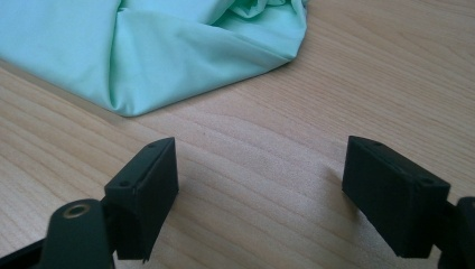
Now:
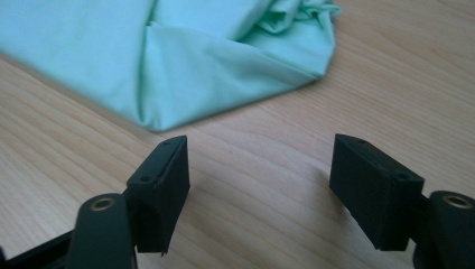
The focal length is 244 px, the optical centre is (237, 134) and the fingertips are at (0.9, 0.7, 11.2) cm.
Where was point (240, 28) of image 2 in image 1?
[212, 12]
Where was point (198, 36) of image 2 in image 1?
[170, 20]
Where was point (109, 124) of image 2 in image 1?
[80, 111]
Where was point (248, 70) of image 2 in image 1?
[221, 53]
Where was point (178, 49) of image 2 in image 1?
[151, 35]
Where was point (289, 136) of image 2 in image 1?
[262, 117]
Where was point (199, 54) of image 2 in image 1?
[171, 37]
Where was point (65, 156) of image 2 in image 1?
[33, 143]
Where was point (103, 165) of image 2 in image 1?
[74, 151]
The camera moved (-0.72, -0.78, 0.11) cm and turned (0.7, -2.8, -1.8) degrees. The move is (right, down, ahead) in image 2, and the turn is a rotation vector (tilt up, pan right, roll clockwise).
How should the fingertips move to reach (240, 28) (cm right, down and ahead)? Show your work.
Same point in image 1: (212, 12)
Lens distortion: small
Without the rotation = (212, 12) rotated by (-0.7, 2.8, 1.8) degrees = (228, 16)
Parallax in x = 228 - 240 = -12 px
Pixels from centre = 228 - 237 = -9 px
Depth = (focal length · move right - pixels from centre · move ahead) / parallax = (244 · (-0.72) - (-9) · 0.11) / (-12) = (-175.68 - (-0.99)) / (-12) = -174.69 / (-12) = 14.6 cm
Right of the camera = (x - centre x) · depth / focal length = (240 - 237) · 14.6 / 244 = 0.2 cm
Down from the camera = (y - centre y) · depth / focal length = (28 - 134) · 14.6 / 244 = -6.3 cm
Offset = (right, down, depth) - fingertips = (0.2, -6.3, 14.6) - (0.9, 0.7, 11.2) = (-0.7, -7.0, 3.4) cm
Between the fingers? no
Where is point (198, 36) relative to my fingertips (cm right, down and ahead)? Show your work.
Same point in image 1: (170, 20)
Lens distortion: small
Without the rotation = (170, 20) rotated by (-0.7, 2.8, 1.8) degrees = (186, 23)
Parallax in y = 23 - 36 = -13 px
Pixels from centre = 23 - 134 = -111 px
Depth = (focal length · move down - pixels from centre · move ahead) / parallax = (244 · (-0.78) - (-111) · 0.11) / (-13) = (-190.32 - (-12.21)) / (-13) = -178.11 / (-13) = 13.7 cm
Right of the camera = (x - centre x) · depth / focal length = (198 - 237) · 13.7 / 244 = -2.2 cm
Down from the camera = (y - centre y) · depth / focal length = (36 - 134) · 13.7 / 244 = -5.5 cm
Offset = (right, down, depth) - fingertips = (-2.2, -5.5, 13.7) - (0.9, 0.7, 11.2) = (-3.1, -6.2, 2.5) cm
Between the fingers? no
